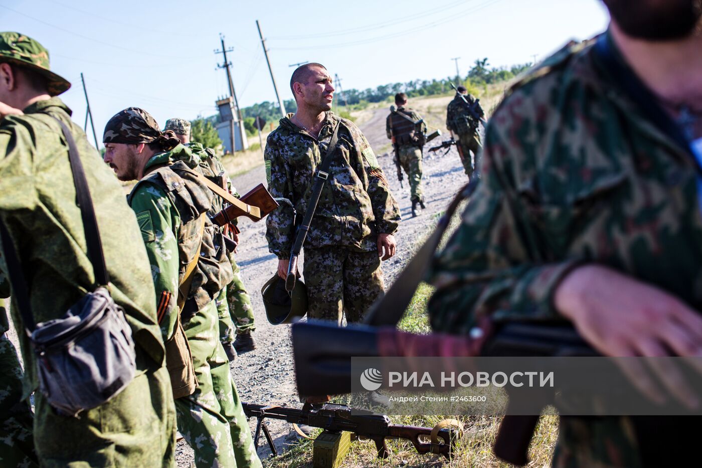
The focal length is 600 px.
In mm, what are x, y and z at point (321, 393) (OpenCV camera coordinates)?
(-64, 342, 1282)

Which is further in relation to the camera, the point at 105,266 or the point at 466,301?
the point at 105,266

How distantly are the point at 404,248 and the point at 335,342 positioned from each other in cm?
741

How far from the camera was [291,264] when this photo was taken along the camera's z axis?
4.23 m

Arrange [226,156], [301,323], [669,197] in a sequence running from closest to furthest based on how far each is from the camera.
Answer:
[669,197] → [301,323] → [226,156]

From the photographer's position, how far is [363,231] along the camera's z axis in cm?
421

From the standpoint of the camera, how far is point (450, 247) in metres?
1.23

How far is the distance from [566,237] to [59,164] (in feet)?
6.07

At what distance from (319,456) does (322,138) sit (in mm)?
2140

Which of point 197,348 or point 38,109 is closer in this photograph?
point 38,109

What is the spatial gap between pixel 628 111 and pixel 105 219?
1.90 metres

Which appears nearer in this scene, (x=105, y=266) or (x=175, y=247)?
(x=105, y=266)

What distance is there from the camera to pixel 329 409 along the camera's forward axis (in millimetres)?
3736

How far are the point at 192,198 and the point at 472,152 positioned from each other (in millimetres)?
10338

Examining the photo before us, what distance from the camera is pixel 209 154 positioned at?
638cm

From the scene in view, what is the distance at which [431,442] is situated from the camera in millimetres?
3363

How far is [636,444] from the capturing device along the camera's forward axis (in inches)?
42.8

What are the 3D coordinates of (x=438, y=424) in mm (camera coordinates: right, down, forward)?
(497, 1079, 3387)

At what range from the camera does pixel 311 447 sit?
13.1ft

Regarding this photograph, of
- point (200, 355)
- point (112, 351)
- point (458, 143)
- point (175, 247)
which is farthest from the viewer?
point (458, 143)

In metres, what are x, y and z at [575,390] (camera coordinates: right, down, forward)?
(0.42, 0.29, 1.11)

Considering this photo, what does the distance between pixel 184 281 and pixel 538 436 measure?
2141 millimetres

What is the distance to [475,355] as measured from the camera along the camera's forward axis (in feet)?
3.70
